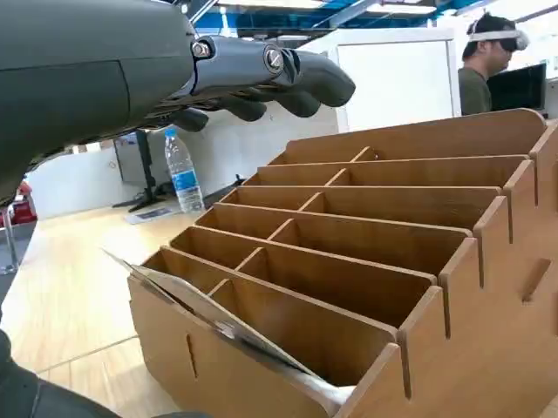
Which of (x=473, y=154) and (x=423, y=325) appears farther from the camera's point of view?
(x=473, y=154)

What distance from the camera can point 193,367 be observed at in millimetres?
178

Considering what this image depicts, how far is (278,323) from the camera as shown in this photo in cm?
15.8

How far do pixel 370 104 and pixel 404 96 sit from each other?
52 mm

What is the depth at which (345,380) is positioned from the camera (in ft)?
0.435

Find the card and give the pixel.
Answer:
[227, 326]

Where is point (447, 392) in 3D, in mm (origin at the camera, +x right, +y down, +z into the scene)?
(55, 61, 126)

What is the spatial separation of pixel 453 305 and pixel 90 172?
1.631 metres

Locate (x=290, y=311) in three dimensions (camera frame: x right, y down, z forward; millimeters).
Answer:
(4, 41, 149)

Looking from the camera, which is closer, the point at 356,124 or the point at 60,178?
the point at 356,124

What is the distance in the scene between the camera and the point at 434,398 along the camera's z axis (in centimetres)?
12.2

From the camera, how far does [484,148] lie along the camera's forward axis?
0.190 meters

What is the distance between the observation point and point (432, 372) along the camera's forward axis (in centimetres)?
12.0

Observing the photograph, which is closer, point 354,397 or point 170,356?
point 354,397

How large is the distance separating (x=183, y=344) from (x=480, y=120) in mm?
184

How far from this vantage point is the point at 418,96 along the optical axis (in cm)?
45.7

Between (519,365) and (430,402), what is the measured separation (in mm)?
61

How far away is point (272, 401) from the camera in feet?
0.415
